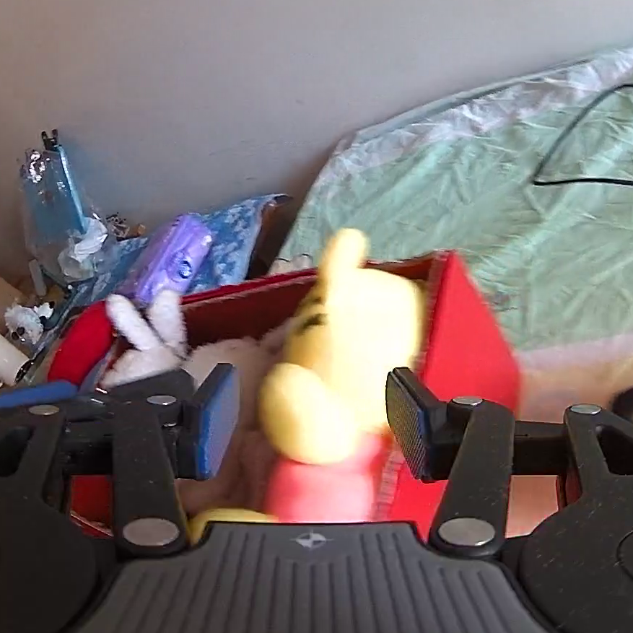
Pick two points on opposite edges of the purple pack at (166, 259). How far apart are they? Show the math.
Real size ≈ 8.2 cm
Edges: (145, 246), (194, 276)
Apparent size = √((194 - 145)² + (276 - 246)²) = 57 px
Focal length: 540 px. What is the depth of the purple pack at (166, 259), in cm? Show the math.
Depth = focal length · real size / apparent size = 540 · 8.2 / 57 = 77.7 cm
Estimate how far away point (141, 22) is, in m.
0.71
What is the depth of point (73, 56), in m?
0.81
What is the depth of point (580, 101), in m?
0.47
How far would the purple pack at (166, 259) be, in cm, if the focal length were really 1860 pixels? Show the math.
Depth = focal length · real size / apparent size = 1860 · 8.2 / 57 = 267.6 cm
